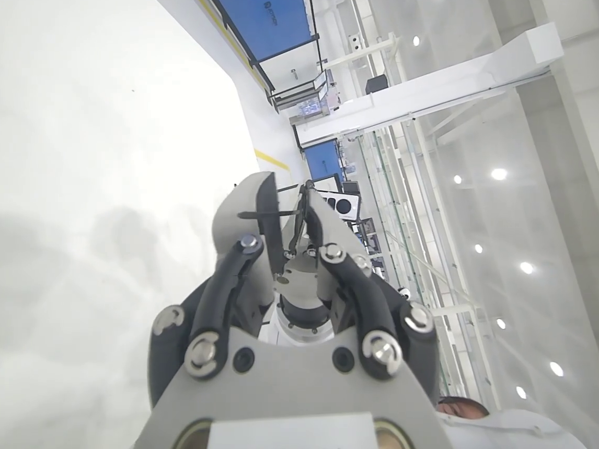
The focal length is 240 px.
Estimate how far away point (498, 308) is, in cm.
340.3
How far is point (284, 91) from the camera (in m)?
3.395
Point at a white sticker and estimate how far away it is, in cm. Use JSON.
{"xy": [331, 432], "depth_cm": 4.8}
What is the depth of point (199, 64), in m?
0.534
